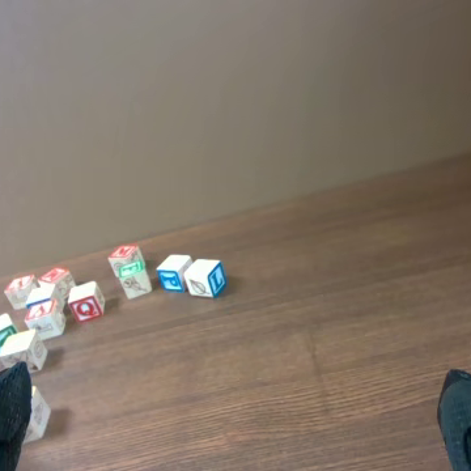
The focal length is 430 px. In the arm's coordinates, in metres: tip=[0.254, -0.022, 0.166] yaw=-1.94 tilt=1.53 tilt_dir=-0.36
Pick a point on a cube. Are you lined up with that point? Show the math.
Cube: pixel (206, 276)
Going straight down, the gripper lands: below the picture
Error right in the picture ≈ -0.071 m
Error up in the picture ≈ 0.308 m
Picture right, in the arm's axes = (cos(yaw), sin(yaw)) = (cos(-1.94), sin(-1.94)) = (-0.361, -0.933)
Picture up, in the arm's axes = (-sin(yaw), cos(yaw)) = (0.933, -0.361)
Move = error right × picture right + error up × picture up = -0.071 × (-0.361, -0.933) + 0.308 × (0.933, -0.361) = (0.313, -0.045) m
Goal = tip + move = (0.254, -0.022) + (0.313, -0.045) = (0.567, -0.067) m
Distance to move = √(0.313² + (-0.045)²) = 0.316 m
Lined up (within 0.02 m)? 0.316 ≥ 0.02, so no
